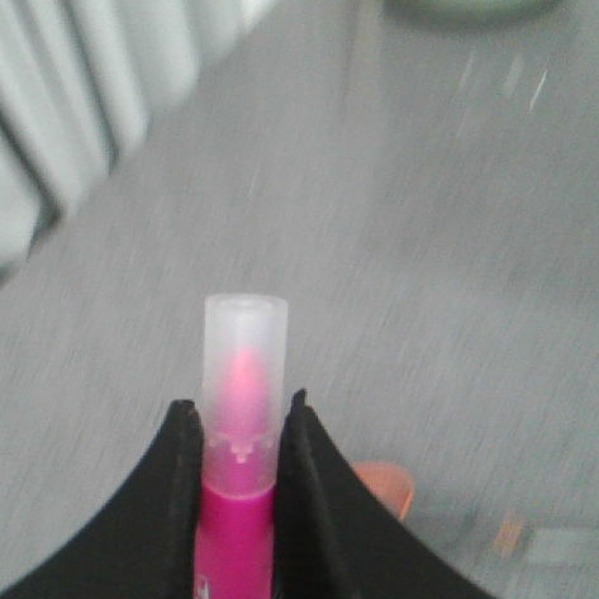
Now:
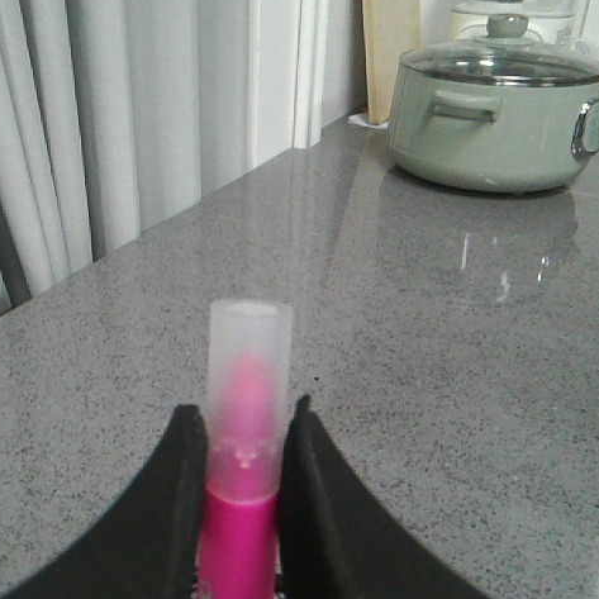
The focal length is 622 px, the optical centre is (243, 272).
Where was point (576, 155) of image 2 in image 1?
out of view
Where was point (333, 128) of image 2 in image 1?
out of view
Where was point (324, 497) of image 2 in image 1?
on the gripper
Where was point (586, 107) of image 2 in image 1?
out of view
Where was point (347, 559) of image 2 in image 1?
on the gripper
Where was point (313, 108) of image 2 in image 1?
out of view
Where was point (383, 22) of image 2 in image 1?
out of view
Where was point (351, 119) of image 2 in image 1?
out of view
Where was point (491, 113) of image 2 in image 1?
out of view
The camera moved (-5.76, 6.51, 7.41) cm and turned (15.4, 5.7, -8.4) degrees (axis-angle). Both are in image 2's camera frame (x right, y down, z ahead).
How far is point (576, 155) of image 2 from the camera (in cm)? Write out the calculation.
In image 1: out of view, so can't triangulate
Depth by eye: about 68.2 cm
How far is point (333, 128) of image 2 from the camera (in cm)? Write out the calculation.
In image 1: out of view, so can't triangulate
Depth by eye: about 96.8 cm
